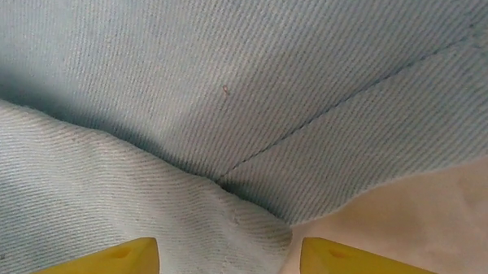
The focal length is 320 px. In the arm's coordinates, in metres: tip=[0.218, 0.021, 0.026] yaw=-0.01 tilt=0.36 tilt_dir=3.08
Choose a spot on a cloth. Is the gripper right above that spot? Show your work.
Cloth: at (306, 70)
Spot straight below the gripper: (243, 225)
Offset right in the image ≈ 0.014 m
Offset up in the image ≈ 0.051 m
Image right, in the arm's axes = (cos(yaw), sin(yaw)) = (cos(-0.01), sin(-0.01)) = (1.000, -0.010)
Image up, in the arm's axes = (-sin(yaw), cos(yaw)) = (0.010, 1.000)
Move = offset right * image right + offset up * image up = 0.014 * (1.000, -0.010) + 0.051 * (0.010, 1.000) = (0.015, 0.051) m
New position = tip + move = (0.218, 0.021) + (0.015, 0.051) = (0.233, 0.072) m
Length of the move = sqrt(0.015^2 + 0.051^2) = 0.053 m
Lined up (within 0.02 m)? 0.053 >= 0.02, so no
